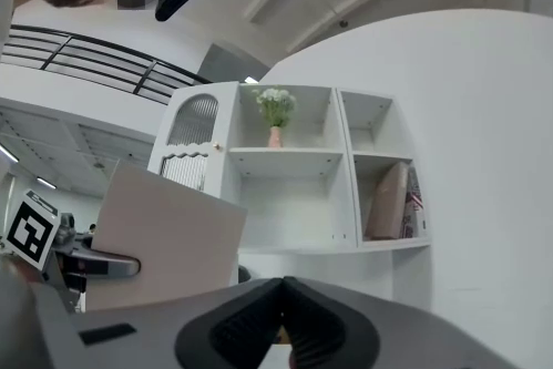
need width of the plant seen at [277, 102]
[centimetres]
Around 14.2 centimetres, I'd say.
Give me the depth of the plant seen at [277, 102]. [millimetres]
The camera is 592 millimetres from the plant seen at [277, 102].
